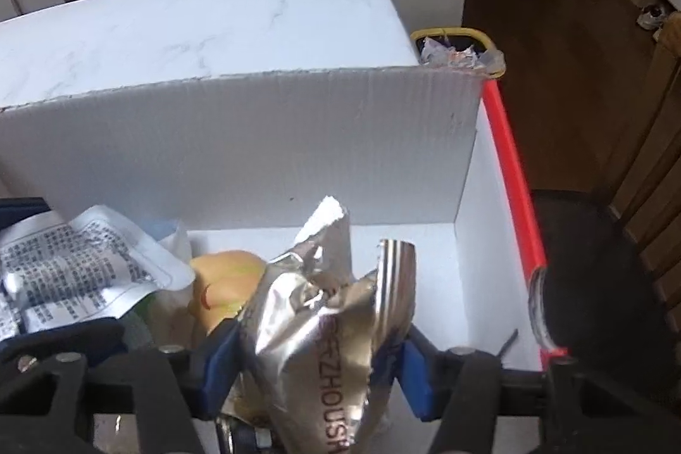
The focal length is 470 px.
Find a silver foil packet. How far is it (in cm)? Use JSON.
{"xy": [323, 336], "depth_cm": 11.4}
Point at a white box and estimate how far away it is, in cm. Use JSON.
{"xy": [235, 156], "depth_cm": 23.3}
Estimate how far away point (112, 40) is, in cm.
43.8
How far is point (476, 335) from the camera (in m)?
0.212
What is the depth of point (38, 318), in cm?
15.5
